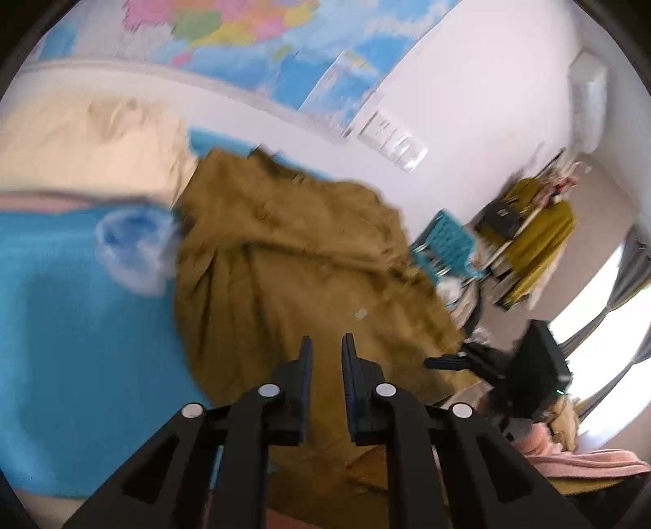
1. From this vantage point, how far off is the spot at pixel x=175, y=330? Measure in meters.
Around 0.187 meters.
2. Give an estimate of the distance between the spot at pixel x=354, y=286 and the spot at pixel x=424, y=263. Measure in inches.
Around 29.1 inches.
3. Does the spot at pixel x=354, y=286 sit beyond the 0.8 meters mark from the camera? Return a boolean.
False
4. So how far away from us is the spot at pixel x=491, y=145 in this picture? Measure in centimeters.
Around 73.1 centimeters.
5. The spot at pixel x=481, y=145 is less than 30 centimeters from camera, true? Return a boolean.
False
